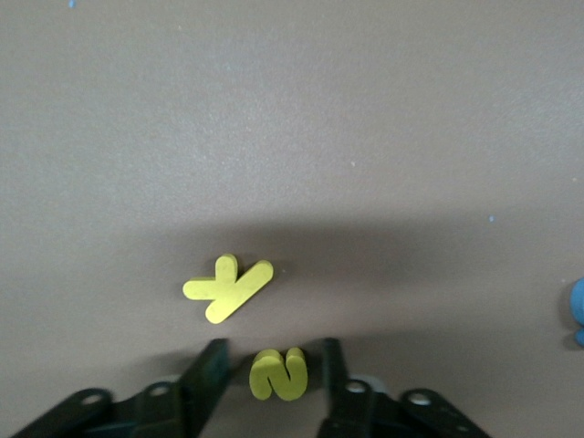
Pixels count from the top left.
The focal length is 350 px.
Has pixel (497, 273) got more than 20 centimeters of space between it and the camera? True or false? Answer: false
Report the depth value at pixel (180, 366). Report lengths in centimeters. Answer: About 15.3 centimeters.
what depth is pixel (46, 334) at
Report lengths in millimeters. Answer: 149 millimeters, roughly.
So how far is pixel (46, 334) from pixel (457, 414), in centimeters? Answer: Looks like 16.0 centimeters.
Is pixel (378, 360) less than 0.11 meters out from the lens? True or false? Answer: false
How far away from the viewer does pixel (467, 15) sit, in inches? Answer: It's roughly 5.8 inches from the lens.
